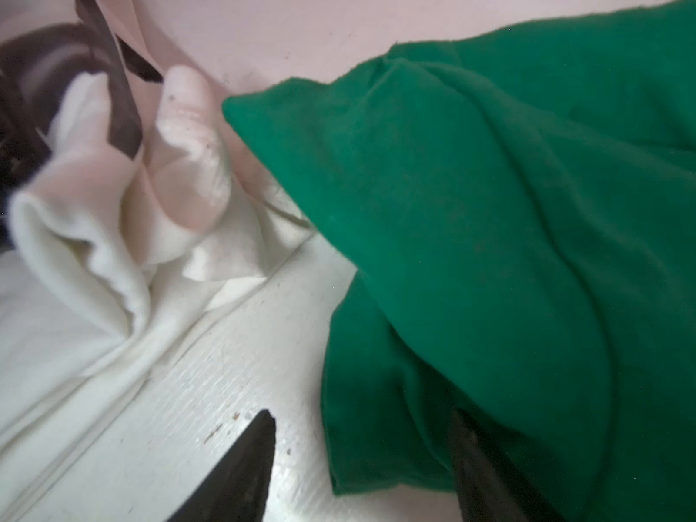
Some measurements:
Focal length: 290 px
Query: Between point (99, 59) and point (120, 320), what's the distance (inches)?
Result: 3.3 inches
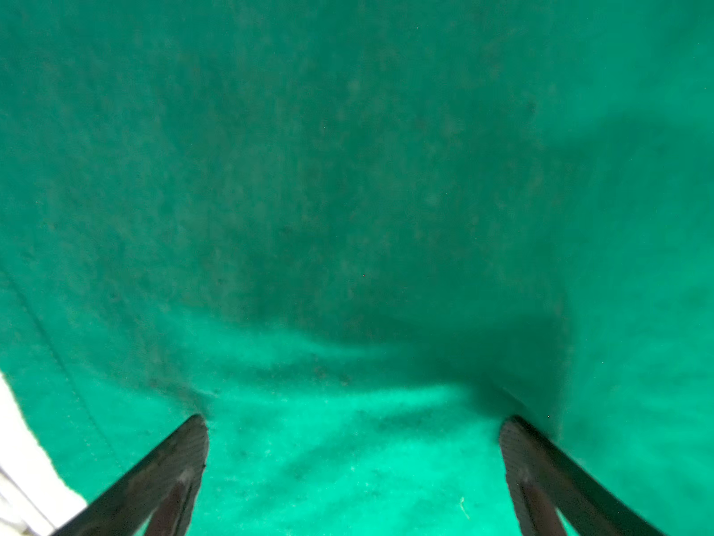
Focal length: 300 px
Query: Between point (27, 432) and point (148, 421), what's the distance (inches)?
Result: 2.1 inches
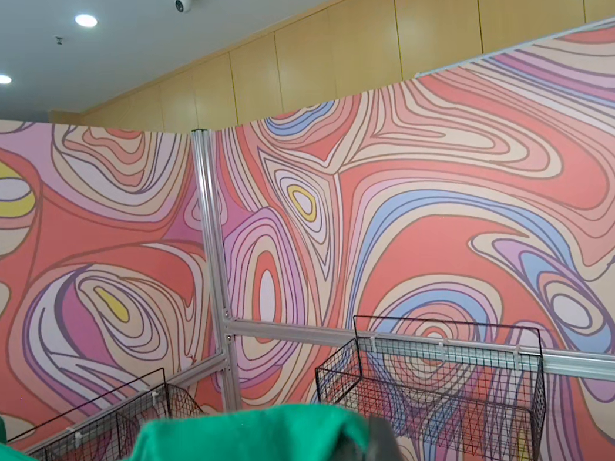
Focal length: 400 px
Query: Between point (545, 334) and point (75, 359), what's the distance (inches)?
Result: 35.5 inches
